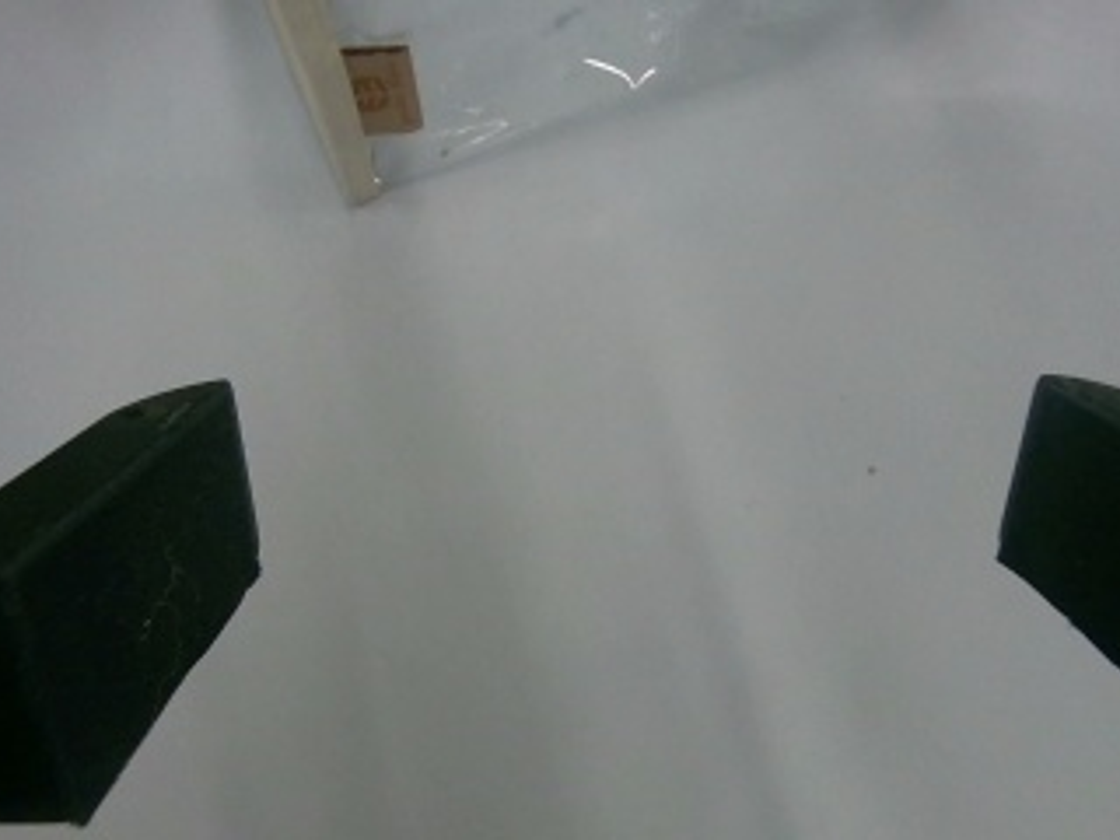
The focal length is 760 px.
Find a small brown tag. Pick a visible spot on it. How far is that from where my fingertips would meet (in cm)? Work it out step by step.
Where the fingertips would meet: pixel (632, 463), depth ≈ 11.2 cm
Small brown tag: pixel (379, 64), depth ≈ 20.0 cm
Ahead = object depth − fingertip depth = 20.0 − 11.2 = 8.8 cm
Right of the fingertips ≈ -6.0 cm
Down from the fingertips ≈ -10.0 cm
Distance = √(ahead² + right² + down²) = √(8.8² + (-6.0)² + (-10.0)²) = 14.6 cm
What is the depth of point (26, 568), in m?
0.055
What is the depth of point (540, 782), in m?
0.212
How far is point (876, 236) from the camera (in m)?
0.236
